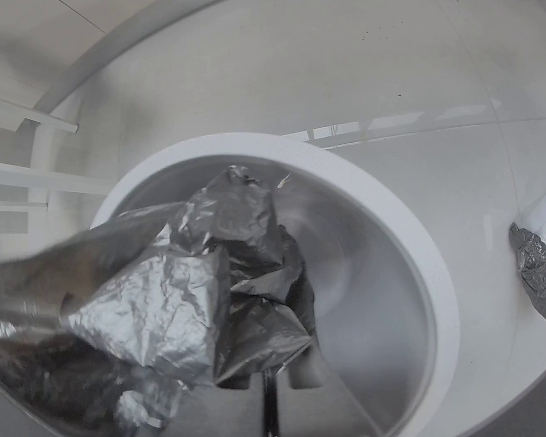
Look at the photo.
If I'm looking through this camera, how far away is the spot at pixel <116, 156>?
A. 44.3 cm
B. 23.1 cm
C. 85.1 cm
A. 44.3 cm
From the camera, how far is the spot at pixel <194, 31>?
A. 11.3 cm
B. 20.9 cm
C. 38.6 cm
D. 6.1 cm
C. 38.6 cm
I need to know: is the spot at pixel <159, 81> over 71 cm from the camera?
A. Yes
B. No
B. No
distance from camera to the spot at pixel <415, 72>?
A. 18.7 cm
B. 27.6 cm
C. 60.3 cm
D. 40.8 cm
B. 27.6 cm
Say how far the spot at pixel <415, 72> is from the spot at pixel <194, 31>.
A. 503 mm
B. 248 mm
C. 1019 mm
A. 503 mm
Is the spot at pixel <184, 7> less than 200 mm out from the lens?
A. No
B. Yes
A. No
